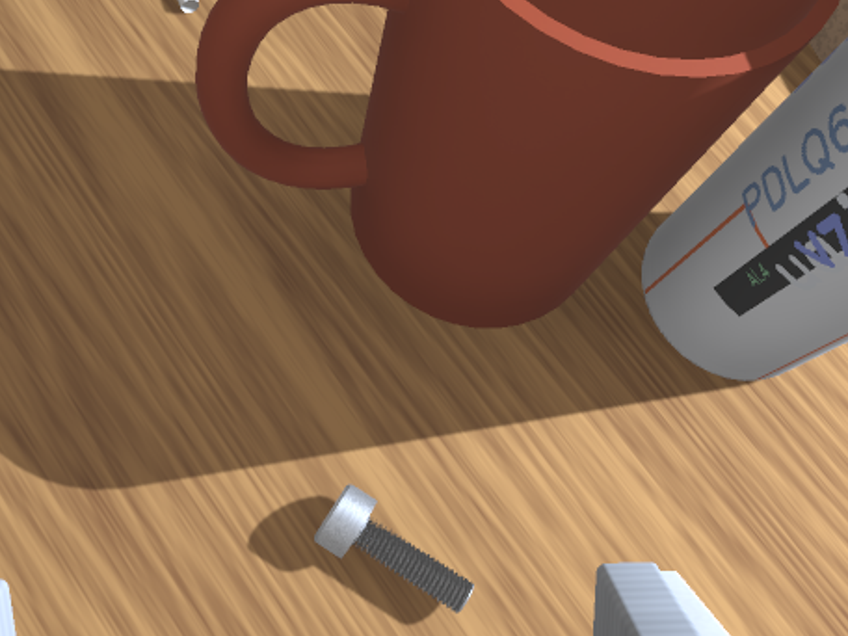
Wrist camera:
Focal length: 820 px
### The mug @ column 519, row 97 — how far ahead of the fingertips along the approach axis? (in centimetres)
That'd be 4.5 centimetres.

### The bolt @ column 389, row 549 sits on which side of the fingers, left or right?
It's right for the bolt @ column 389, row 549.

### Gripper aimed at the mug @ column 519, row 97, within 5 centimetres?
No

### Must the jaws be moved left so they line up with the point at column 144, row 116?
Yes

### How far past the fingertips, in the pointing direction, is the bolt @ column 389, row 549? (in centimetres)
Close to 7.6 centimetres.

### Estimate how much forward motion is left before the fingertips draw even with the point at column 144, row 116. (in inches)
About 5.6 inches.

